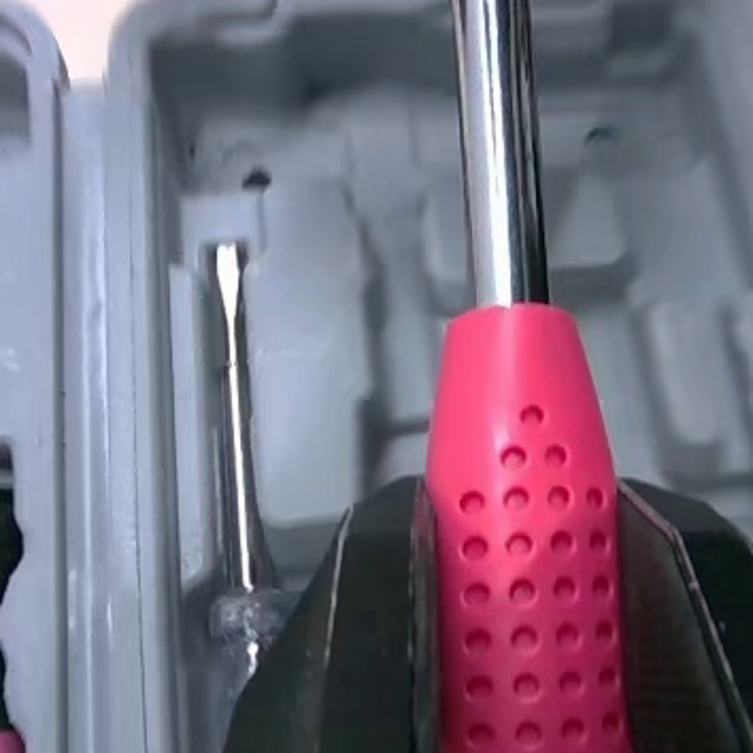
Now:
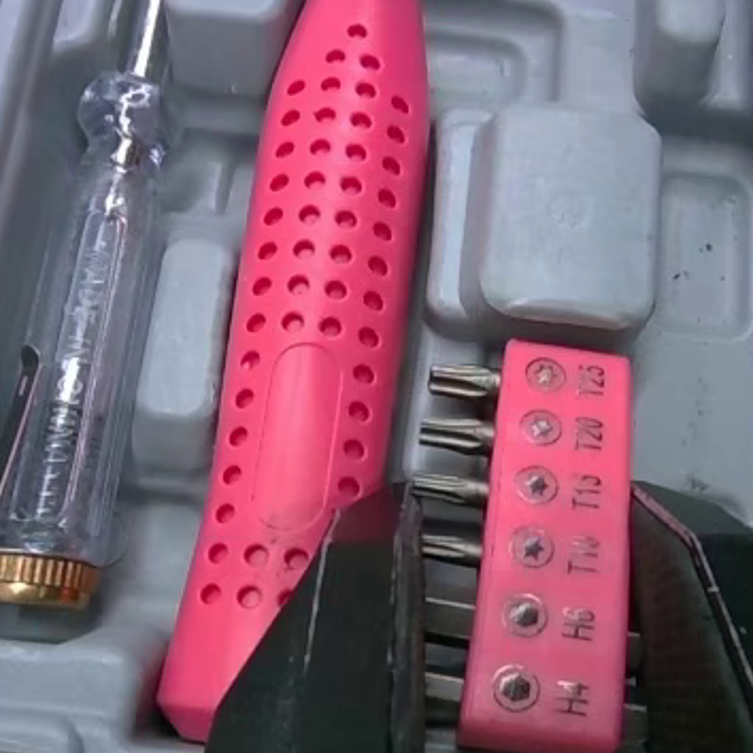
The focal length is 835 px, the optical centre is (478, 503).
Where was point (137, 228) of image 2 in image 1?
hidden
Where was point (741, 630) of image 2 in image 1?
on the gripper
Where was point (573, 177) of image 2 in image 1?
hidden
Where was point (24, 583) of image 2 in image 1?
out of view
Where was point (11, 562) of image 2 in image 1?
out of view
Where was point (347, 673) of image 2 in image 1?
on the gripper
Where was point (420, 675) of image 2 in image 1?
on the gripper
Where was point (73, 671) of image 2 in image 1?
out of view
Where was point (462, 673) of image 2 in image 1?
out of view
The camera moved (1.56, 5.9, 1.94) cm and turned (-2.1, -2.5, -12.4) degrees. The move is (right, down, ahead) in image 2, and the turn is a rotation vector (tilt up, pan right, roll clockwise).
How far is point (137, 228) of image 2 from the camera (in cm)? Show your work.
Match in image 1: hidden, so can't triangulate
Estimated depth: about 11.0 cm
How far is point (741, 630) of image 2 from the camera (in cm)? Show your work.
Match in image 1: it moves with the camera, so can't triangulate
Estimated depth: about 6.8 cm
